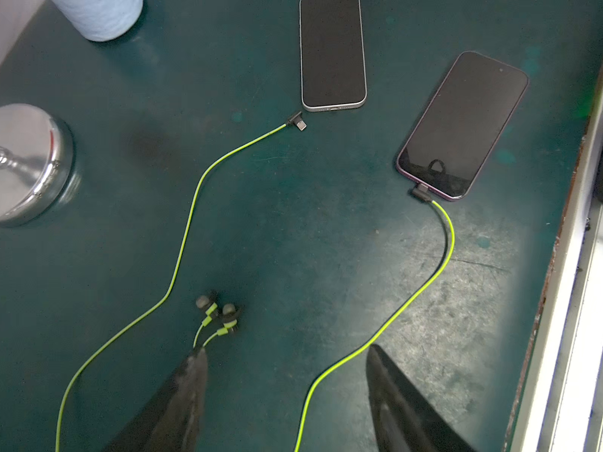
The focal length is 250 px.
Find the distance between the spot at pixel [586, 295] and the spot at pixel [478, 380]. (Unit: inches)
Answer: 4.5 in
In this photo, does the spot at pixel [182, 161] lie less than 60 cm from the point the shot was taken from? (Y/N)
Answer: Y
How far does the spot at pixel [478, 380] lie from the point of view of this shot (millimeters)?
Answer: 227 mm
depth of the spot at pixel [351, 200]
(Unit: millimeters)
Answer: 262 mm
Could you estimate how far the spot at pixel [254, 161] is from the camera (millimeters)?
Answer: 277 mm
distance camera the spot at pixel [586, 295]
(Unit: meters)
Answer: 0.232 m
